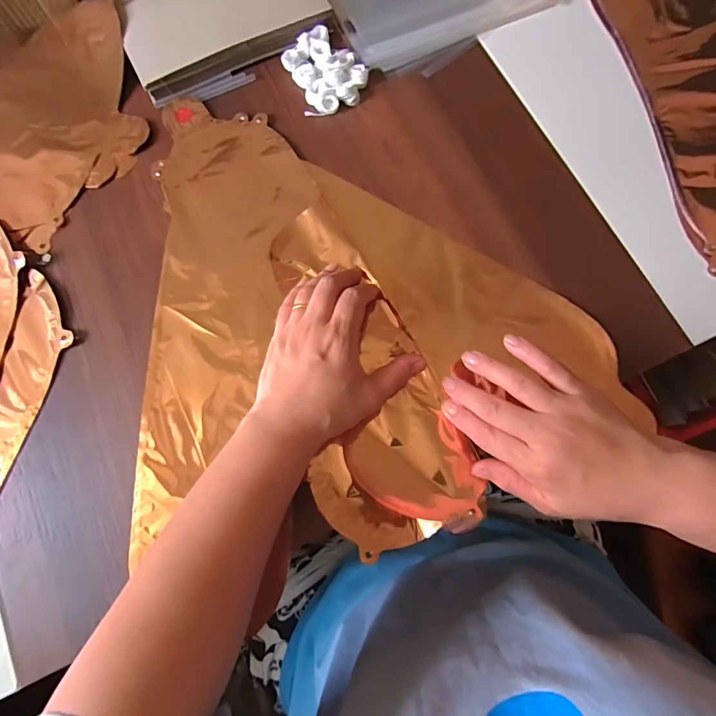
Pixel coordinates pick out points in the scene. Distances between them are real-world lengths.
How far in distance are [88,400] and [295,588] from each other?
1.026ft

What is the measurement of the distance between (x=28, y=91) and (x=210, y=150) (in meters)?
0.21

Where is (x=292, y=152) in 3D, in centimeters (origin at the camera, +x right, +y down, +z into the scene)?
(-6.1, -19.0, 37.2)

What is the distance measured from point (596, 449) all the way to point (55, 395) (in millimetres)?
403

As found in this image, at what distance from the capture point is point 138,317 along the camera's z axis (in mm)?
340

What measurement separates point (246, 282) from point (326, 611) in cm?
36.0

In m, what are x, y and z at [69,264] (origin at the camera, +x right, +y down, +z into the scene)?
(-0.254, -0.082, 0.353)

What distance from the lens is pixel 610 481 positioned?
0.25 m

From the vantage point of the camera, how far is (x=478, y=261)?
1.149ft

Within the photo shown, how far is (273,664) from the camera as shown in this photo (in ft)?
1.46

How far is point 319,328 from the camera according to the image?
0.29 m

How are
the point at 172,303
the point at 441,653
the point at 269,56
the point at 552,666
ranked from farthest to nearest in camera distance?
the point at 269,56 → the point at 172,303 → the point at 441,653 → the point at 552,666

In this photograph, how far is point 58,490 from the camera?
0.31 metres

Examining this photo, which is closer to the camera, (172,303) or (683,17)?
(172,303)

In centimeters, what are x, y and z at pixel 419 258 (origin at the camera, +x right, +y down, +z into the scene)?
(5.4, -8.7, 34.9)

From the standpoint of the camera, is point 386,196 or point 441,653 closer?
point 441,653

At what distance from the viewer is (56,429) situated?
1.044 feet

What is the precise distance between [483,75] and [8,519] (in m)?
0.56

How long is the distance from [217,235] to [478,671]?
0.37 metres

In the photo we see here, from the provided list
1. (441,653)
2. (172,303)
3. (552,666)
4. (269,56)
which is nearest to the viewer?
(552,666)

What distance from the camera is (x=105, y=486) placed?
30.7 centimetres

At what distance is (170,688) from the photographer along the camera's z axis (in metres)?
0.20

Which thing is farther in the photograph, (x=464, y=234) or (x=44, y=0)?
(x=44, y=0)
